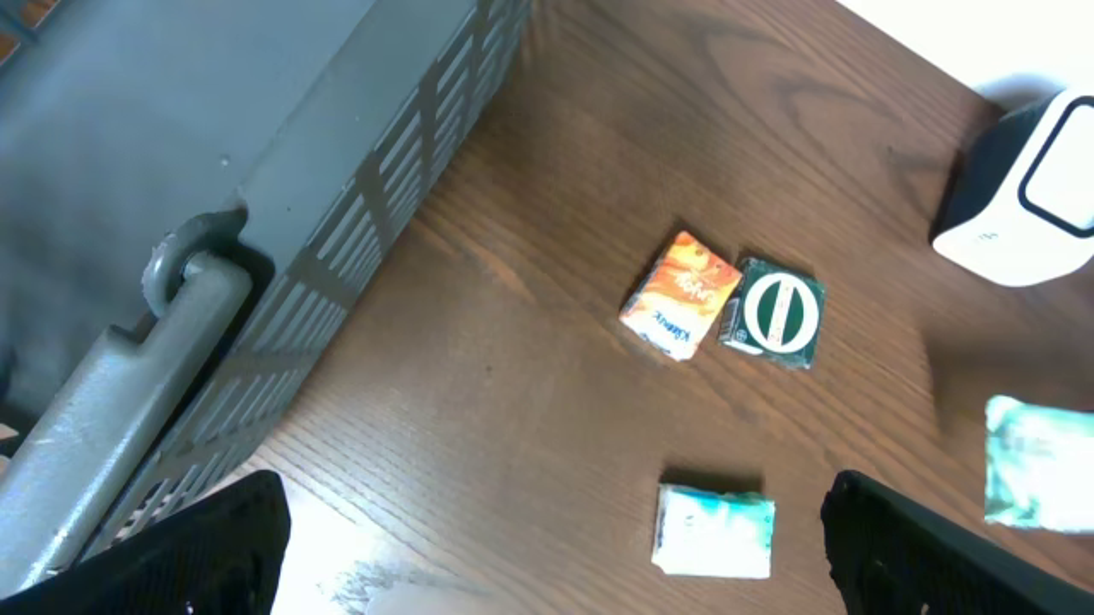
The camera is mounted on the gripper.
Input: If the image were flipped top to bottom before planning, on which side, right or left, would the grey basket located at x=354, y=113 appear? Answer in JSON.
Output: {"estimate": "left"}
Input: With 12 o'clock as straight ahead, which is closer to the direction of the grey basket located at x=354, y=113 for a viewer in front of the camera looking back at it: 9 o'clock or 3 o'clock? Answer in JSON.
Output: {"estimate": "3 o'clock"}
